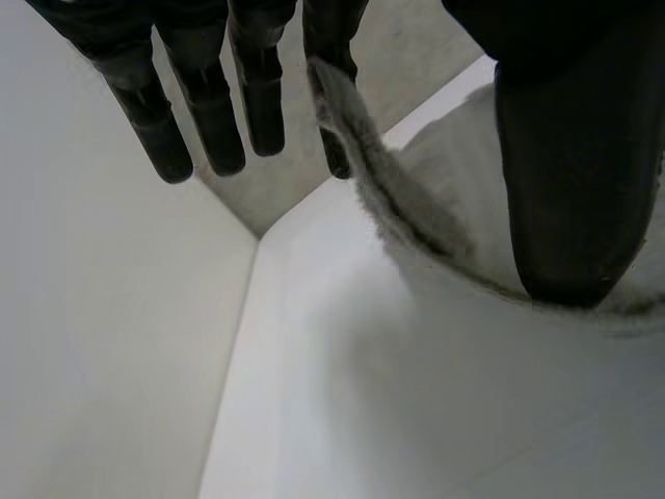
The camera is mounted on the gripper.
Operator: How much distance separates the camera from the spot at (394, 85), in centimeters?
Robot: Approx. 60.1 centimeters
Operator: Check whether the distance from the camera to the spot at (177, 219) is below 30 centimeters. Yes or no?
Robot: No
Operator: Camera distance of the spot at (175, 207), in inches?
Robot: Approx. 21.1 inches
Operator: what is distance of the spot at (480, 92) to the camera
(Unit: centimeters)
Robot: Approx. 47.3 centimeters
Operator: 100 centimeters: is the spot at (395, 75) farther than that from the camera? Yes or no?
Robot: No
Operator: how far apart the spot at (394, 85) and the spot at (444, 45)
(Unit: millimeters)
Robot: Approx. 88 millimeters
